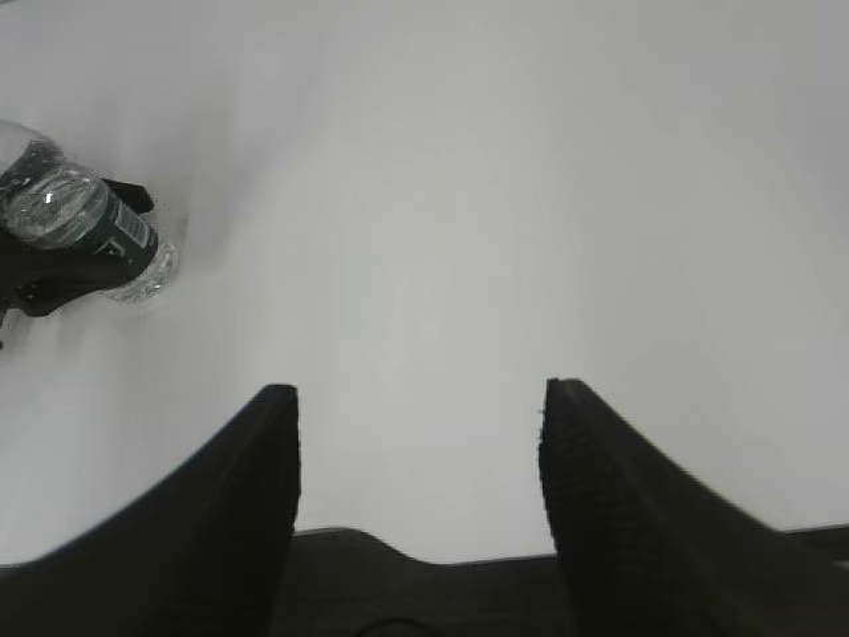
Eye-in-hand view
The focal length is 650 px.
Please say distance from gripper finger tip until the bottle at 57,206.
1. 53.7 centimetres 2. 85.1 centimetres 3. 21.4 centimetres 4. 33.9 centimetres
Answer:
4. 33.9 centimetres
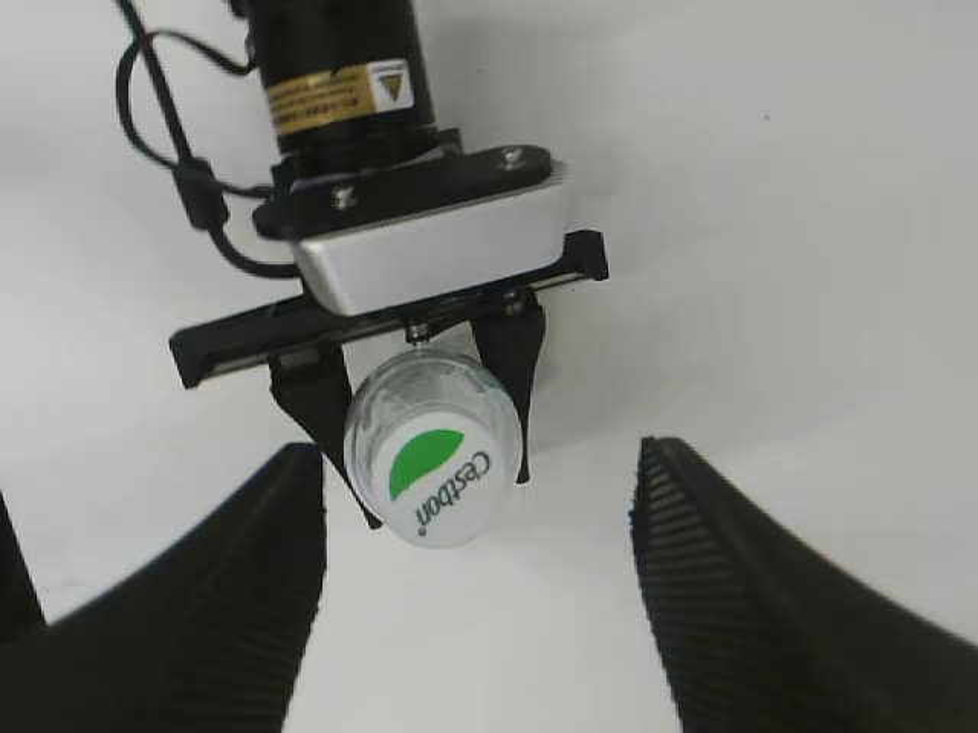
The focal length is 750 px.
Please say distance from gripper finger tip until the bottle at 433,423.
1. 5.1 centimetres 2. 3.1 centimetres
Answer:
1. 5.1 centimetres
